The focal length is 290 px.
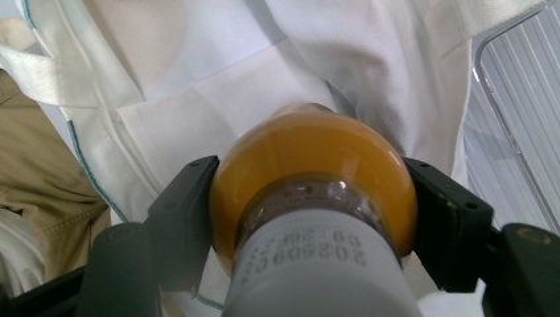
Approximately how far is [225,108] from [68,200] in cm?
28.8

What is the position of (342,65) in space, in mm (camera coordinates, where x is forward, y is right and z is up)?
(162, 36, 52)

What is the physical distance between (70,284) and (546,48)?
28.3 centimetres

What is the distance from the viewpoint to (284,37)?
207 millimetres

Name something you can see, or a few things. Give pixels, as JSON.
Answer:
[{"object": "clear tray", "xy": [522, 124]}]

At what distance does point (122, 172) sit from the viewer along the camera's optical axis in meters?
0.168

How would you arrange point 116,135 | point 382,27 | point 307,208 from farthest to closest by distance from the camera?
point 116,135, point 382,27, point 307,208

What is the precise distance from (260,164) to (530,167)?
0.781ft

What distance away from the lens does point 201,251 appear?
0.080m

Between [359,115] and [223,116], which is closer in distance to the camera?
[359,115]

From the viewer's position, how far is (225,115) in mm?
222

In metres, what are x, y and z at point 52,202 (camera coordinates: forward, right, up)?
(0.344, -0.275, -0.054)

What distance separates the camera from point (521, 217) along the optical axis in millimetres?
224

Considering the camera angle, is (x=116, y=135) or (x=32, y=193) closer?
(x=116, y=135)

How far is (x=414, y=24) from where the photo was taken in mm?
155

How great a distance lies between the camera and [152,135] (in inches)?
7.80

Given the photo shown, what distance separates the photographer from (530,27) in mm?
194

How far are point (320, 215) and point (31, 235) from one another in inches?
15.21
